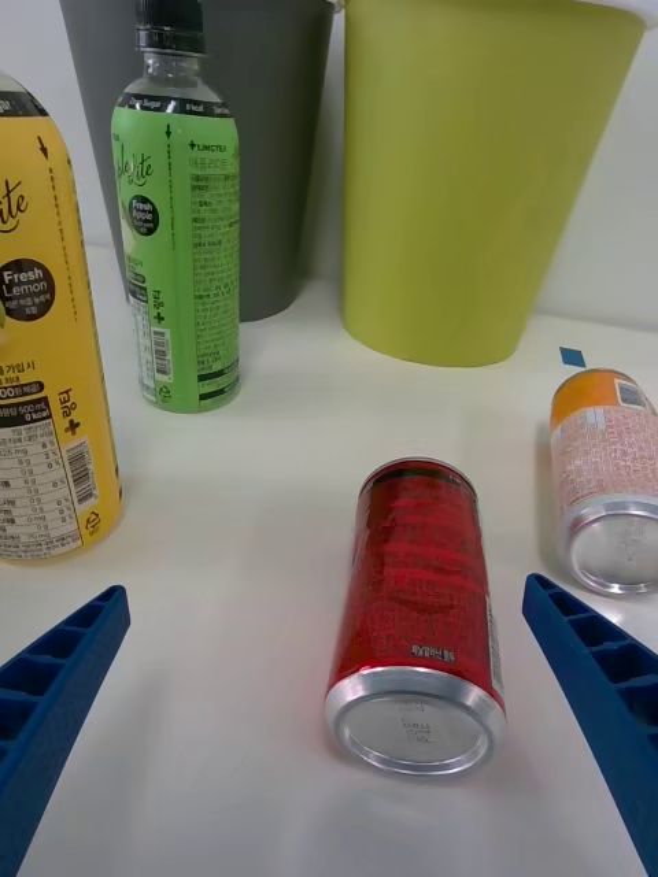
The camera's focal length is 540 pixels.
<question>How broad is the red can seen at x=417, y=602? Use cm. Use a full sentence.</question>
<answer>From the image, the width of the red can seen at x=417, y=602 is estimated at 5 centimetres.</answer>
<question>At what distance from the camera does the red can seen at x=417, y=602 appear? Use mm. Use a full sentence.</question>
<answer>The range from the camera to the red can seen at x=417, y=602 is 162 millimetres.</answer>
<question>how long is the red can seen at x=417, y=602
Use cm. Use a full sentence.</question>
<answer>Tip to tip, the red can seen at x=417, y=602 measures about 11 centimetres.</answer>
